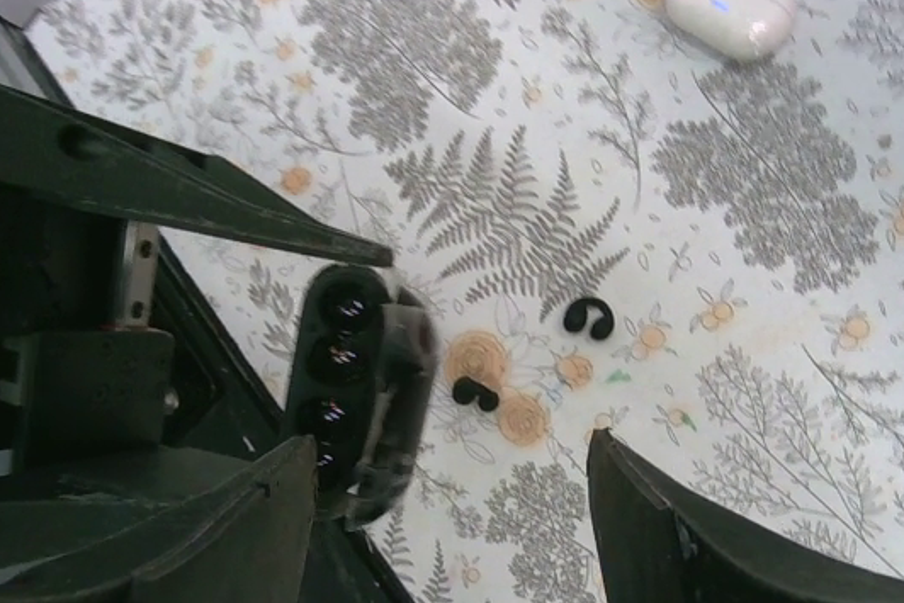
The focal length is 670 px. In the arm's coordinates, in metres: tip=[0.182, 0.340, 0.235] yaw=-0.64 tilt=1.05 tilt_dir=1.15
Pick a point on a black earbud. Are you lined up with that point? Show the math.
Black earbud: pixel (469, 391)
Spot straight below the gripper: (602, 455)
Offset right in the image ~ -0.068 m
Offset up in the image ~ 0.034 m
Image right, in the arm's axes = (cos(yaw), sin(yaw)) = (cos(-0.64), sin(-0.64)) = (0.802, -0.597)
Image up, in the arm's axes = (-sin(yaw), cos(yaw)) = (0.597, 0.802)
Move = offset right * image right + offset up * image up = -0.068 * (0.802, -0.597) + 0.034 * (0.597, 0.802) = (-0.034, 0.068) m
Target = tip + move = (0.182, 0.340) + (-0.034, 0.068) = (0.148, 0.408) m
Length of the move = sqrt((-0.034)**2 + 0.068**2) = 0.076 m
Lined up (within 0.02 m)? 0.076 >= 0.02, so no
